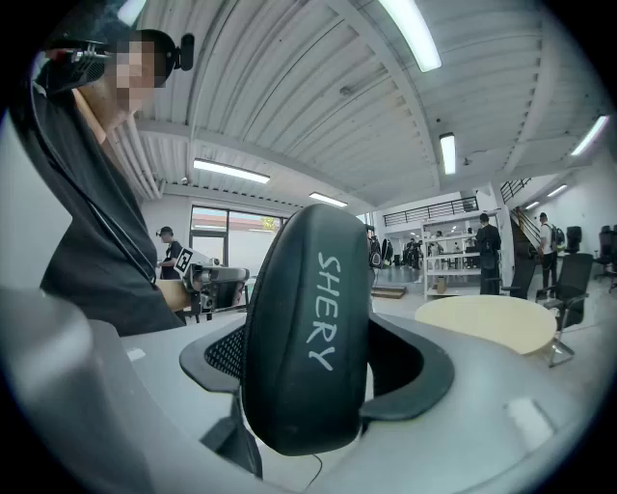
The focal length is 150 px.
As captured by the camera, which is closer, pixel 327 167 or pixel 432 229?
pixel 327 167

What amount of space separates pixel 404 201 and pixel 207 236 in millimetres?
5560

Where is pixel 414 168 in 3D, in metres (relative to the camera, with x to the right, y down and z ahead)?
(2.103, -1.598, 2.419)

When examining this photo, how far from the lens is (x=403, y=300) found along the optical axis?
3144mm

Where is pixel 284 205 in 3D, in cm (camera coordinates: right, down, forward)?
(-84.8, -129.5, 445.2)

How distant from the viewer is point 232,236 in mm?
3692

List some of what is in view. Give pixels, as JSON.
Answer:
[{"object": "black oval case", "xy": [308, 327]}]

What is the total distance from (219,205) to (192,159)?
5.037ft

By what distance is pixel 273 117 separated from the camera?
142.8 centimetres

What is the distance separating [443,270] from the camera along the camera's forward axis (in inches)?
110.25

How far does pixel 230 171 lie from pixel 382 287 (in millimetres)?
4731

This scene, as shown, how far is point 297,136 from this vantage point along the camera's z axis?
1802mm

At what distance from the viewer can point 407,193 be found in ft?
11.880

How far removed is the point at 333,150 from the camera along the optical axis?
2135mm

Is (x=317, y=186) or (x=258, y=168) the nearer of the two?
(x=258, y=168)

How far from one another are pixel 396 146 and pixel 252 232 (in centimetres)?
401.9

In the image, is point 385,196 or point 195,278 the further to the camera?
point 385,196

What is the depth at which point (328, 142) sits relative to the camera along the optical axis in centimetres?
193.7
